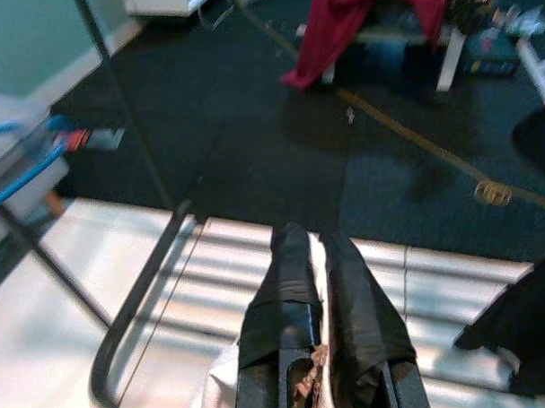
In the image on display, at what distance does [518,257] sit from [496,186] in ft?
0.78

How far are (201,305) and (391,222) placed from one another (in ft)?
1.74

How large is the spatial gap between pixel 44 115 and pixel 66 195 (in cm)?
30.9

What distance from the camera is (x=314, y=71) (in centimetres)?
132.5

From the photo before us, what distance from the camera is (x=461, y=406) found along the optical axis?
2.244 ft

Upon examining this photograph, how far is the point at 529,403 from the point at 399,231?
429 millimetres

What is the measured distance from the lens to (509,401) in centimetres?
68.0

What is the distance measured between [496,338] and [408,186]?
20.51 inches

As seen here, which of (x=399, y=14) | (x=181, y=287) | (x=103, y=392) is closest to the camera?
(x=103, y=392)

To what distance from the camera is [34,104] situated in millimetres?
876

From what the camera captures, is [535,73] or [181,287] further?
[535,73]

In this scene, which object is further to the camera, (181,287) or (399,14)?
(399,14)

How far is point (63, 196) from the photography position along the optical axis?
109.5 centimetres

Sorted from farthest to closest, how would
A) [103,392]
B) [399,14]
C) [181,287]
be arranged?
[399,14] → [181,287] → [103,392]

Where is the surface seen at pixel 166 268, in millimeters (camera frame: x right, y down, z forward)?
(-265, 161, 911)

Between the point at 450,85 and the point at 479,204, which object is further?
the point at 450,85

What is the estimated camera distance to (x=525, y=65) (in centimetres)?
142.4

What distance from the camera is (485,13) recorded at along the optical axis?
999 millimetres

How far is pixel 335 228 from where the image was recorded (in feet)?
3.15

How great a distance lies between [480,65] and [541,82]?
0.23 meters

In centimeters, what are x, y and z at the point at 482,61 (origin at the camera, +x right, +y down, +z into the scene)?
(80.4, -54.7, 136.4)

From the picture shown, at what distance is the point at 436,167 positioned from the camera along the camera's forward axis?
1.08 metres

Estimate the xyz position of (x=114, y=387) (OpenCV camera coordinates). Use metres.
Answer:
(-0.320, 0.373, 0.737)
